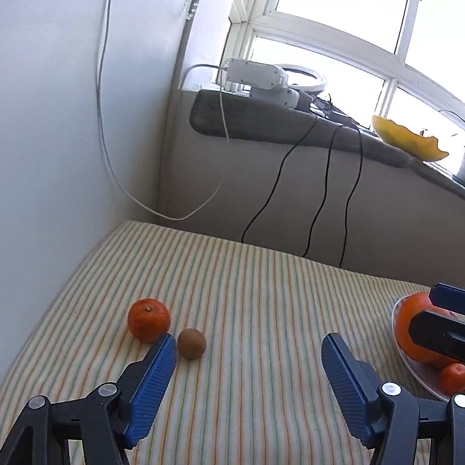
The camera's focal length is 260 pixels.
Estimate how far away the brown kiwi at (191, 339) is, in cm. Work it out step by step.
Physical span: about 2.7 cm
Endpoints: (191, 328), (191, 360)
Span in the image = 360 - 328 = 32 px
Depth = focal length * physical span / span in the image = 260 * 2.7 / 32 = 21.9 cm
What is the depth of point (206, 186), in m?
0.468
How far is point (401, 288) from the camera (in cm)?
37.8
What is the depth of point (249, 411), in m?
0.187
